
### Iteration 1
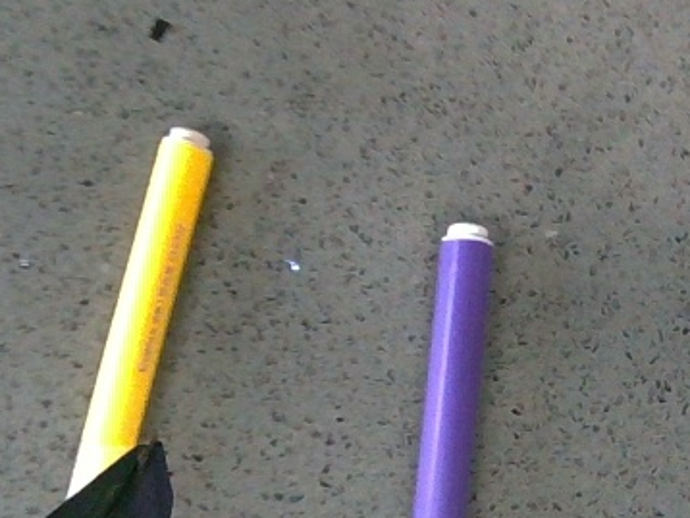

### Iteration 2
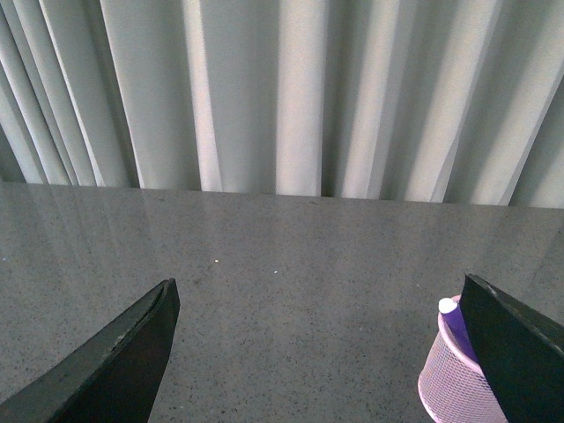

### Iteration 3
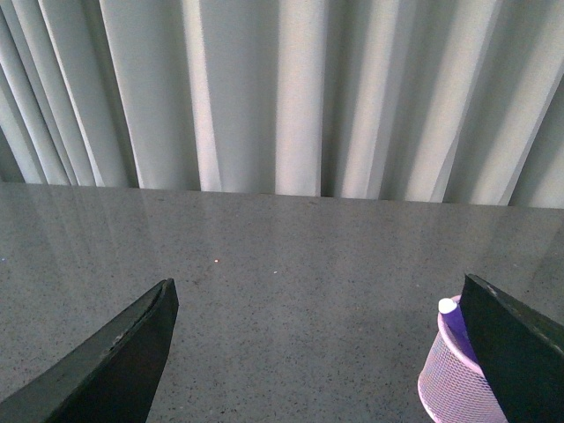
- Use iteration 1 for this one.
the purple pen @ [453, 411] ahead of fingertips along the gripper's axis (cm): 10
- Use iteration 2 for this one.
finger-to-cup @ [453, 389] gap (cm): 25
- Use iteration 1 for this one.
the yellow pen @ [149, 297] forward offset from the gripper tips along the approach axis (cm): 12
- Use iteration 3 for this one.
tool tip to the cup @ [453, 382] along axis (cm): 10
